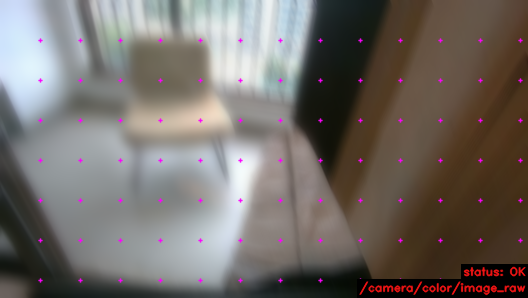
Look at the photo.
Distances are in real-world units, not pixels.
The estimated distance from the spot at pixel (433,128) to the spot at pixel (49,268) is 142.4cm.
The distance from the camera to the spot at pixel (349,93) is 55.2cm.
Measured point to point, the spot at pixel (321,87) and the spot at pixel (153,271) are 118.0cm apart.
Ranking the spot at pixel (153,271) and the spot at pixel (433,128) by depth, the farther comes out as the spot at pixel (153,271).
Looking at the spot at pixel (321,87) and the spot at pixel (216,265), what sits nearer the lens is the spot at pixel (321,87).
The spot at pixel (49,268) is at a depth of 109.1cm.
